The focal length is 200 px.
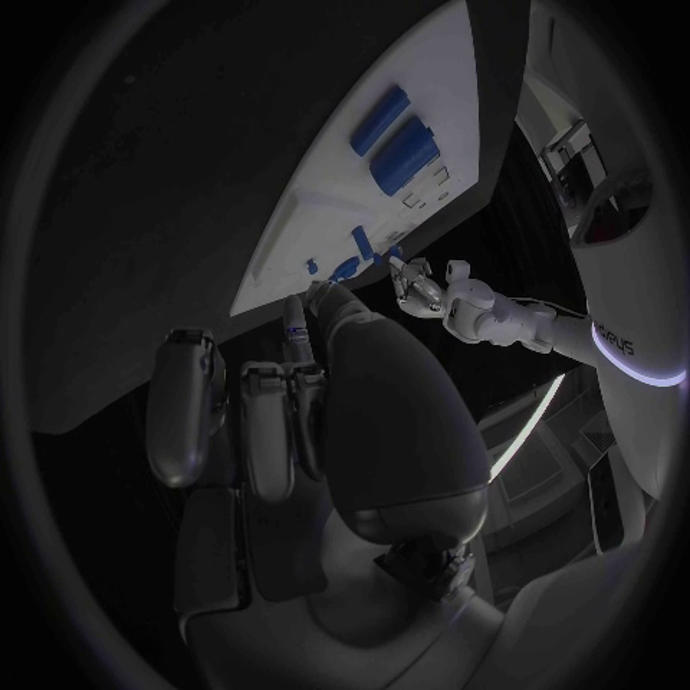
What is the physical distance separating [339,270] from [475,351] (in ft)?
3.511

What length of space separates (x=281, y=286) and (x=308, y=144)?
0.718 ft

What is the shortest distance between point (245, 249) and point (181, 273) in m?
0.073

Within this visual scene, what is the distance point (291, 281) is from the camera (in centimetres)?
32.3

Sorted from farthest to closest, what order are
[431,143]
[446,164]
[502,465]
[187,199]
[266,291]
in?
[502,465]
[266,291]
[446,164]
[431,143]
[187,199]

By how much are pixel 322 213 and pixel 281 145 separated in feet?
0.240

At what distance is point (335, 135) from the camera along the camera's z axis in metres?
0.115

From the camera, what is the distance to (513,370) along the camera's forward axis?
979 millimetres

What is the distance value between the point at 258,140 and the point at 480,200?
65.7 cm

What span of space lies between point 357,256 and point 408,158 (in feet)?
0.881

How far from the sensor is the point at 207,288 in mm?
202

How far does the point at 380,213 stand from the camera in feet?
0.870

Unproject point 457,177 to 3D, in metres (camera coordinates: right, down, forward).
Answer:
(0.200, -0.228, 0.248)

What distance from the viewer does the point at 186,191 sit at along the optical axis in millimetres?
93

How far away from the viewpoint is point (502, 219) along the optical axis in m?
0.881

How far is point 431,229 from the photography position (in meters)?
0.514

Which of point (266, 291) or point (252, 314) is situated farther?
point (252, 314)

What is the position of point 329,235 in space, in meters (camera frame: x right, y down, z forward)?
(-0.014, -0.108, 0.226)

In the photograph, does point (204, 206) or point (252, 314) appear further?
point (252, 314)

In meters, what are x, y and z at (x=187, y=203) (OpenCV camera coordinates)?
(-0.113, -0.083, 0.101)

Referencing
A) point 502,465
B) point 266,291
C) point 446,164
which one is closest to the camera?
point 446,164

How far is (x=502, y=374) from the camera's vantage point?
101.0 centimetres

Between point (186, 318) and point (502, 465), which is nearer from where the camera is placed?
point (186, 318)
